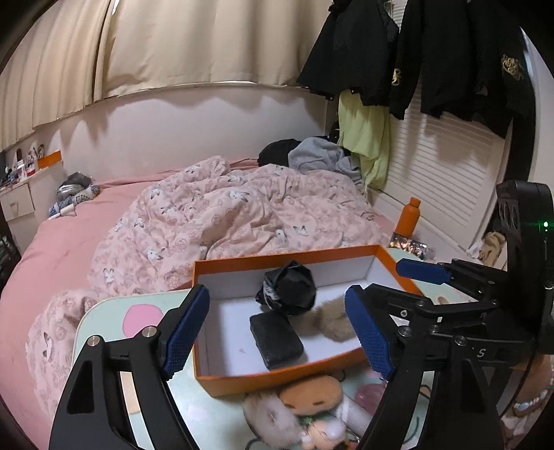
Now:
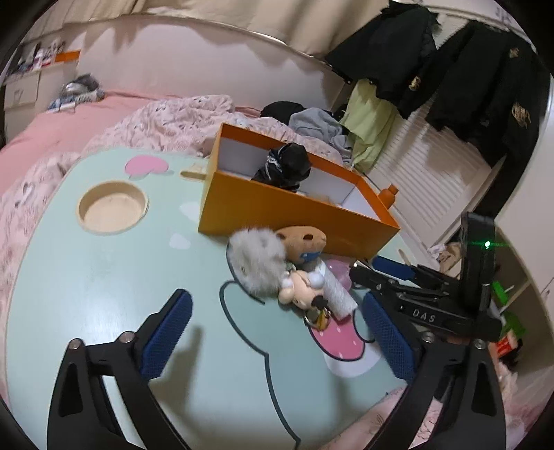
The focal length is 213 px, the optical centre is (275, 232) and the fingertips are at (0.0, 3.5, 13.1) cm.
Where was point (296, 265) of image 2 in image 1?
[312, 417]
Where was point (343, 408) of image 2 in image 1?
out of view
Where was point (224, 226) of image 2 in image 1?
[234, 391]
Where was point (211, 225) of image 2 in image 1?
[220, 394]
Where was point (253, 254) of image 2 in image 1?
[265, 432]
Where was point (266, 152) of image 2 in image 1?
[260, 270]
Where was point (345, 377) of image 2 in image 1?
out of view
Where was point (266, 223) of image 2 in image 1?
[274, 384]
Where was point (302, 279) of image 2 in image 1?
[320, 434]
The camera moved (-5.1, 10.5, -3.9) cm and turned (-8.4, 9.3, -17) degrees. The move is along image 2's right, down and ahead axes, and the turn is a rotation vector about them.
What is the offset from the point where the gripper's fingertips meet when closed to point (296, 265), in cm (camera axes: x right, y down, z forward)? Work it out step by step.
Same point in image 1: (312, 417)
Lens distortion: too large to triangulate
Depth by eye ≈ 18.7 cm
Right of the camera = (x - centre x) * depth / focal length = (296 - 275) * 18.7 / 213 = 1.8 cm
Down from the camera = (y - centre y) * depth / focal length = (265 - 232) * 18.7 / 213 = 2.9 cm
From the fingertips = (right, down, depth) - fingertips = (1.8, 2.9, 18.7) - (0.0, 3.5, 13.1) = (1.8, -0.6, 5.6) cm
Between the fingers? no
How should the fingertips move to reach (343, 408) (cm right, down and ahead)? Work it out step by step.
Same point in image 1: out of view, so can't triangulate
Depth by eye ≈ 12.1 cm
Right of the camera ≈ 5.5 cm
Down from the camera ≈ 14.2 cm
From the fingertips = (right, down, depth) - fingertips = (5.5, 14.2, 12.1) - (0.0, 3.5, 13.1) = (5.5, 10.7, -1.0) cm
Between the fingers? no
